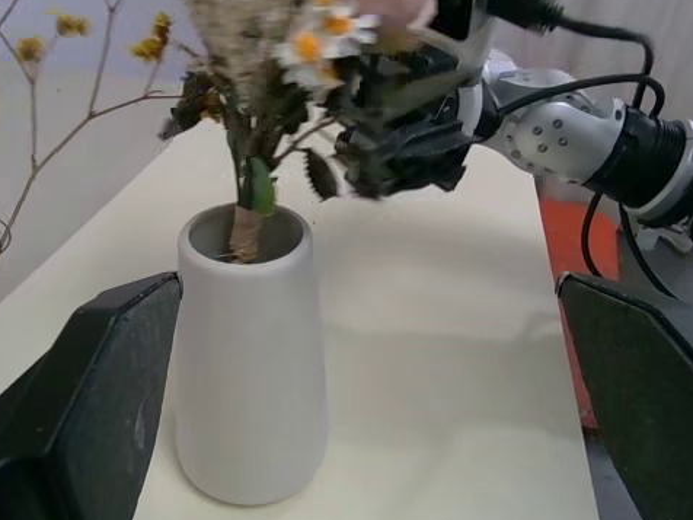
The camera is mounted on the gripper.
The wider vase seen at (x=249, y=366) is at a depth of 24 cm.
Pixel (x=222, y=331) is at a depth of 23 cm.
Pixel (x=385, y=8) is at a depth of 19 cm.
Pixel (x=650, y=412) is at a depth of 8 cm.
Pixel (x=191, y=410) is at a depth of 26 cm.
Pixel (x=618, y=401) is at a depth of 9 cm.
